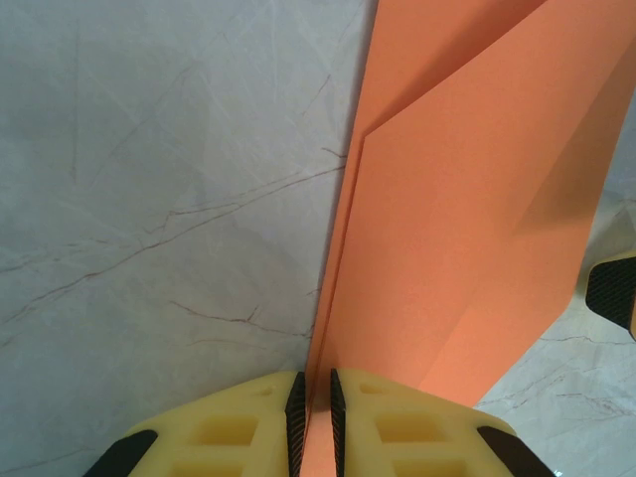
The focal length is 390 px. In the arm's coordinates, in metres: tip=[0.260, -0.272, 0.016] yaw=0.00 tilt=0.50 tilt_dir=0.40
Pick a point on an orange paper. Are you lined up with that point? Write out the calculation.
Orange paper: at (495, 99)
Where the gripper would land: (315, 387)
Offset right in the image ≈ 0.046 m
Offset up in the image ≈ 0.066 m
Image right, in the arm's axes = (cos(yaw), sin(yaw)) = (cos(0.00), sin(0.00)) = (1.000, 0.000)
Image up, in the arm's axes = (-sin(yaw), cos(yaw)) = (0.000, 1.000)
Move = offset right × image right + offset up × image up = 0.046 × (1.000, 0.000) + 0.066 × (0.000, 1.000) = (0.046, 0.066) m
Target = tip + move = (0.260, -0.272) + (0.046, 0.066) = (0.306, -0.206) m
Distance to move = √(0.046² + 0.066²) = 0.080 m
Lined up (within 0.02 m)? 0.080 ≥ 0.02, so no
